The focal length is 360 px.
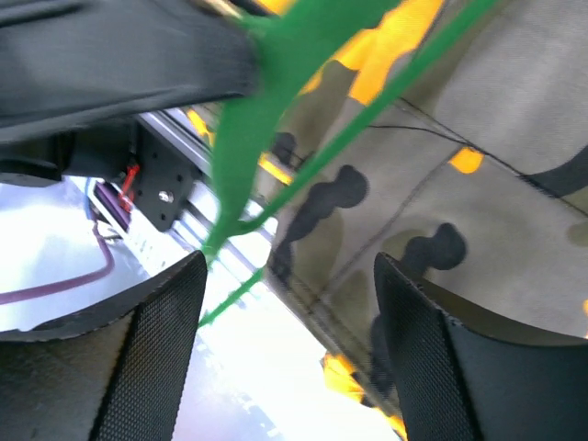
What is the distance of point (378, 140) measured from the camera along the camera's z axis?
181 mm

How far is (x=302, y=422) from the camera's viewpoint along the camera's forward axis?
25.8cm

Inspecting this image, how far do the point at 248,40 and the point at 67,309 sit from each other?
0.438m

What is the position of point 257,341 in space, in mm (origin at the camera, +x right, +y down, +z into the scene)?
(-29, 94, 278)

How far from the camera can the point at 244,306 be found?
0.284 metres

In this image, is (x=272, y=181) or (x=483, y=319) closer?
(x=483, y=319)

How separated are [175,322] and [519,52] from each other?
0.544ft

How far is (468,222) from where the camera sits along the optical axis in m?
0.164

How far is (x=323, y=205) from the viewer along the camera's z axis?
192 mm

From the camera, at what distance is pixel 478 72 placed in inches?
6.02

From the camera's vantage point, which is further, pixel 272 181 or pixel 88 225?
pixel 88 225

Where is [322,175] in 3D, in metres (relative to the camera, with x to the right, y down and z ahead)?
(0.014, -0.024, 0.195)

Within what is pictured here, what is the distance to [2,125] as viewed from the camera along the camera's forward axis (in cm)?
8.8

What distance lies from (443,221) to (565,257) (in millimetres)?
49

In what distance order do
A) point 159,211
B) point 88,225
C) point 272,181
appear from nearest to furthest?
point 272,181
point 159,211
point 88,225

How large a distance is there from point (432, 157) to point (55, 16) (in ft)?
0.487

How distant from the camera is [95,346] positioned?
0.222 ft

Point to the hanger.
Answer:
(243, 129)
